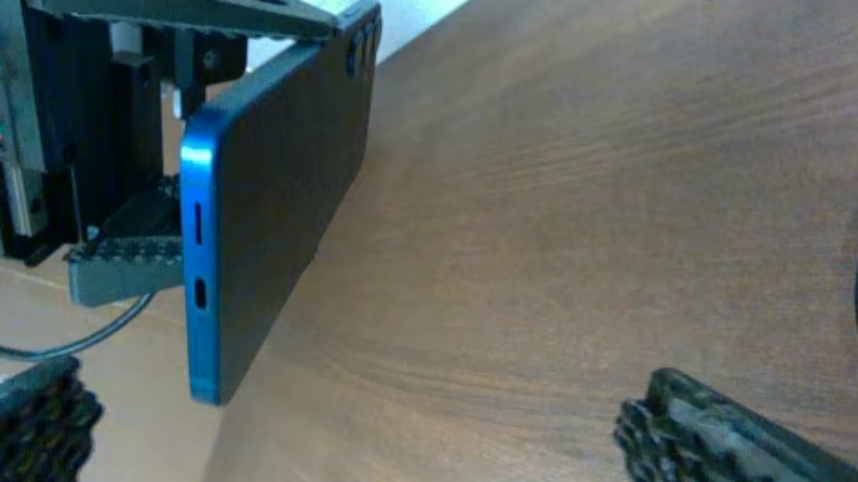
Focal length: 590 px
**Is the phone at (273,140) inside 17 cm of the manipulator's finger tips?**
Yes.

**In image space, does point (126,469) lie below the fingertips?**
Yes.

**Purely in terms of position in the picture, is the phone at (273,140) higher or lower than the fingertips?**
Higher.

